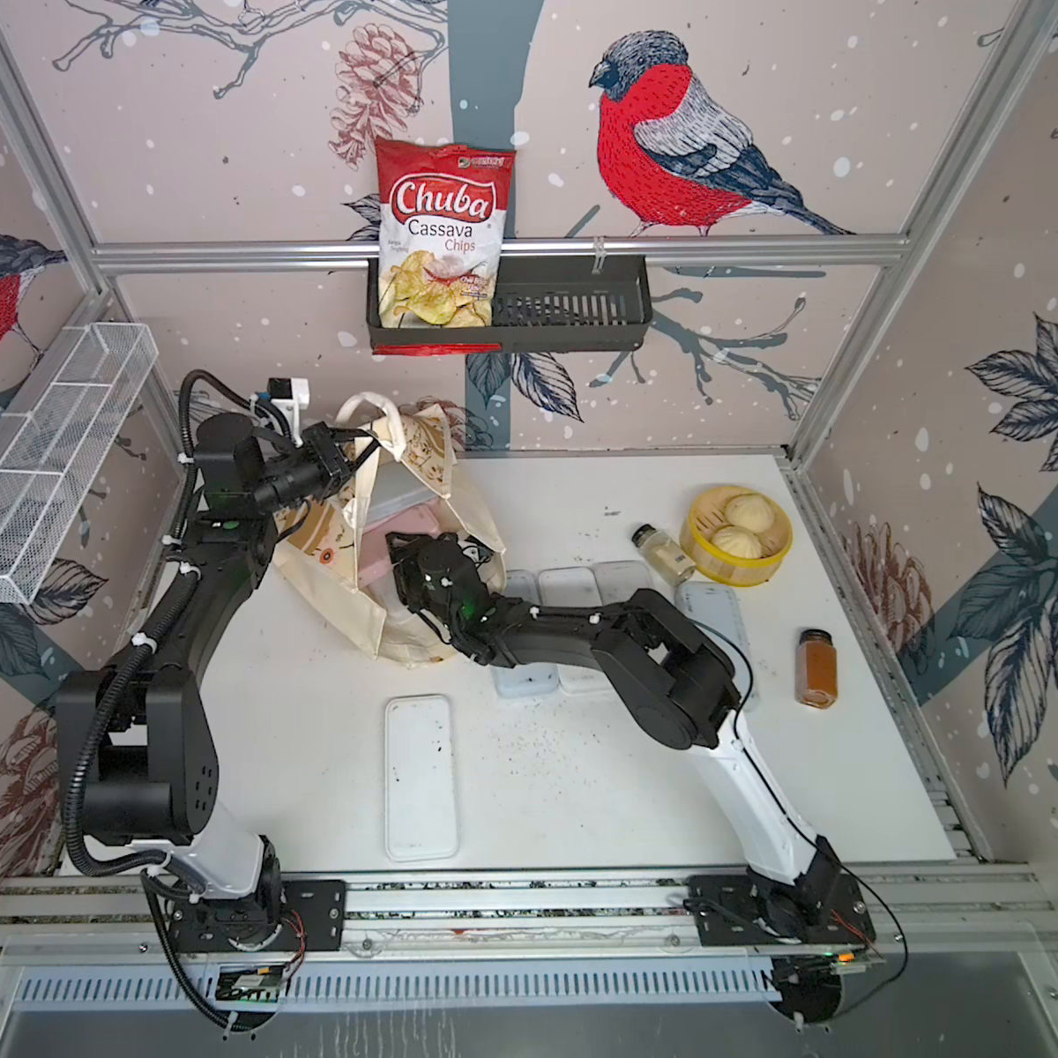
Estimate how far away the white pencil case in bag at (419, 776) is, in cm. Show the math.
Actual size ≈ 8.9 cm
Endpoints: (385, 777), (453, 775)
Apparent size = √((453 − 385)² + (777 − 775)²) = 68 px
Focal length ≈ 640 px
Distance from the camera = focal length × actual size / apparent size = 640 × 8.9 / 68 = 83.8 cm
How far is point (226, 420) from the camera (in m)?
0.664
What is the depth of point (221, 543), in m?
0.630
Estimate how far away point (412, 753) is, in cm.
84.6
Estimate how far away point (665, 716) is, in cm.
57.0
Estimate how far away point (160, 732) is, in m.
0.450
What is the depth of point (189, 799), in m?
0.455
